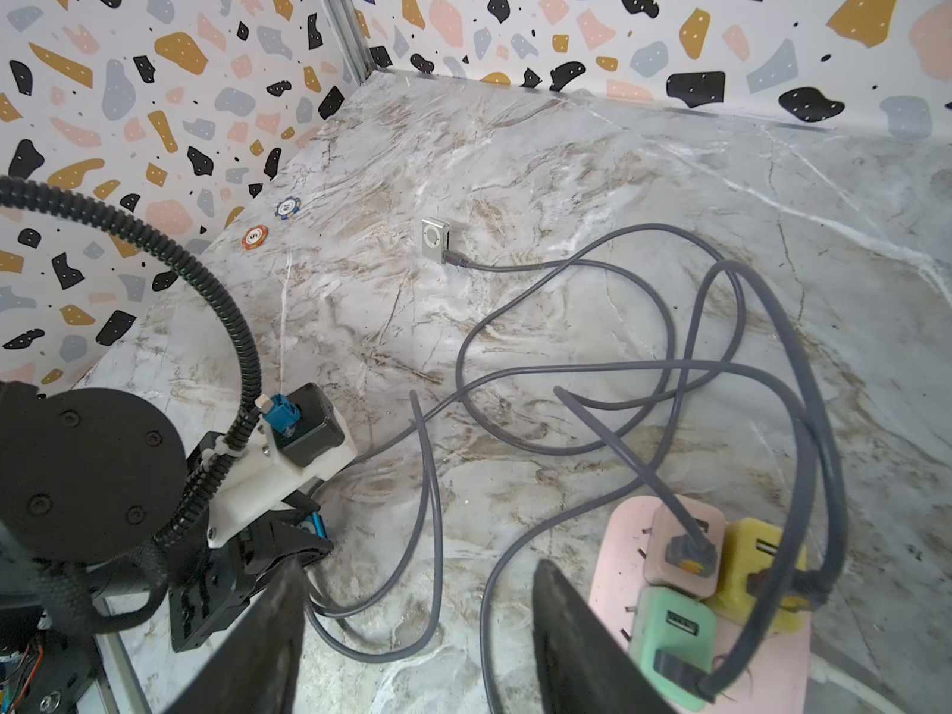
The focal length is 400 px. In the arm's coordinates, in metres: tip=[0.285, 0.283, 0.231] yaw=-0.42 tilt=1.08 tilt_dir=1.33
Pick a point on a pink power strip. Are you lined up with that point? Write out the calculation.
Pink power strip: at (619, 569)
Going straight down, the gripper lands at: (518, 620)
Offset right in the image ≈ 0.064 m
Offset up in the image ≈ 0.023 m
Image right, in the arm's axes = (cos(yaw), sin(yaw)) = (cos(-0.42), sin(-0.42)) = (0.913, -0.408)
Image up, in the arm's axes = (-sin(yaw), cos(yaw)) = (0.408, 0.913)
Move = offset right * image right + offset up * image up = 0.064 * (0.913, -0.408) + 0.023 * (0.408, 0.913) = (0.068, -0.005) m
New position = tip + move = (0.285, 0.283) + (0.068, -0.005) = (0.353, 0.278) m
Length of the move = sqrt(0.068^2 + (-0.005)^2) = 0.068 m
Lined up (within 0.02 m)? 0.068 >= 0.02, so no
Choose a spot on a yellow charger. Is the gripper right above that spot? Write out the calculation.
Yellow charger: at (751, 543)
Going straight down, the gripper lands at: (518, 620)
Offset right in the image ≈ 0.118 m
Offset up in the image ≈ 0.026 m
Image right, in the arm's axes = (cos(yaw), sin(yaw)) = (cos(-0.42), sin(-0.42)) = (0.913, -0.408)
Image up, in the arm's axes = (-sin(yaw), cos(yaw)) = (0.408, 0.913)
Move = offset right * image right + offset up * image up = 0.118 * (0.913, -0.408) + 0.026 * (0.408, 0.913) = (0.118, -0.024) m
New position = tip + move = (0.285, 0.283) + (0.118, -0.024) = (0.403, 0.259) m
Length of the move = sqrt(0.118^2 + (-0.024)^2) = 0.120 m
Lined up (within 0.02 m)? 0.120 >= 0.02, so no
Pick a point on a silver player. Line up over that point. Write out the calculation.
Silver player: at (436, 238)
Going straight down, the gripper lands at: (518, 620)
Offset right in the image ≈ -0.040 m
Offset up in the image ≈ 0.310 m
Image right, in the arm's axes = (cos(yaw), sin(yaw)) = (cos(-0.42), sin(-0.42)) = (0.913, -0.408)
Image up, in the arm's axes = (-sin(yaw), cos(yaw)) = (0.408, 0.913)
Move = offset right * image right + offset up * image up = -0.040 * (0.913, -0.408) + 0.310 * (0.408, 0.913) = (0.090, 0.299) m
New position = tip + move = (0.285, 0.283) + (0.090, 0.299) = (0.375, 0.582) m
Length of the move = sqrt(0.090^2 + 0.299^2) = 0.312 m
Lined up to begin with (within 0.02 m)? 0.312 >= 0.02, so no
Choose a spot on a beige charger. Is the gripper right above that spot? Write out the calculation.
Beige charger: at (663, 541)
Going straight down, the gripper lands at: (518, 620)
Offset right in the image ≈ 0.082 m
Offset up in the image ≈ 0.029 m
Image right, in the arm's axes = (cos(yaw), sin(yaw)) = (cos(-0.42), sin(-0.42)) = (0.913, -0.408)
Image up, in the arm's axes = (-sin(yaw), cos(yaw)) = (0.408, 0.913)
Move = offset right * image right + offset up * image up = 0.082 * (0.913, -0.408) + 0.029 * (0.408, 0.913) = (0.087, -0.007) m
New position = tip + move = (0.285, 0.283) + (0.087, -0.007) = (0.372, 0.276) m
Length of the move = sqrt(0.087^2 + (-0.007)^2) = 0.087 m
Lined up (within 0.02 m)? 0.087 >= 0.02, so no
